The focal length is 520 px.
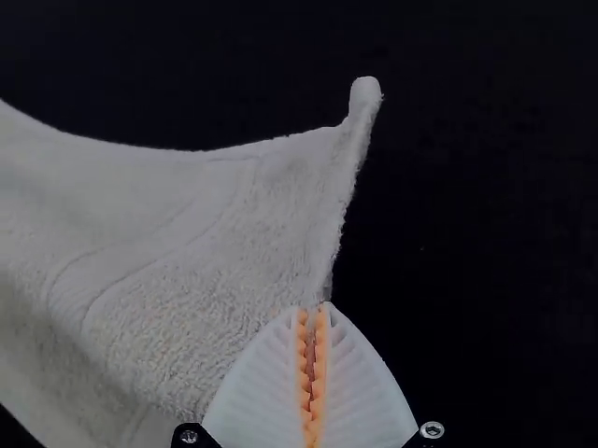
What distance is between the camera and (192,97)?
0.275 m

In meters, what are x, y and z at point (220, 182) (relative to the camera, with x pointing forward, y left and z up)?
(0.237, 0.040, 0.025)

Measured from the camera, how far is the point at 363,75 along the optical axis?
0.251 metres

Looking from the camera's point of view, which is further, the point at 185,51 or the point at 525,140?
the point at 185,51

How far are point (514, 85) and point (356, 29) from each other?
0.315 ft

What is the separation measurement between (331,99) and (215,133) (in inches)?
2.42

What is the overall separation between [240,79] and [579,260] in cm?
19.8

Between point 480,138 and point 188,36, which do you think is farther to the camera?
point 188,36

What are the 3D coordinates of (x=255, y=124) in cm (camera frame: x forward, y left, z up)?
(25.3, 2.5, 5.6)

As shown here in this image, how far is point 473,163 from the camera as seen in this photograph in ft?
0.697

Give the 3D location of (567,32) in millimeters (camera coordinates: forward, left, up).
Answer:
(234, -149, 116)

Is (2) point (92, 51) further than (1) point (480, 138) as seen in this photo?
Yes

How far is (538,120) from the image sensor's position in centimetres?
21.4

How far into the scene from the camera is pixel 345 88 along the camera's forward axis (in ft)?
0.821

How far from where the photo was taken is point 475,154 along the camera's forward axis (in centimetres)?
21.4

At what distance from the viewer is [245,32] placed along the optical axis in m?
0.292

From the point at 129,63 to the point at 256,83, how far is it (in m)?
0.108

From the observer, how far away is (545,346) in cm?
17.0

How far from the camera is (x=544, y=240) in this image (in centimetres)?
18.8

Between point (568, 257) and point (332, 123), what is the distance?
4.97 inches

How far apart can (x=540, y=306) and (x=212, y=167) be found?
161 mm
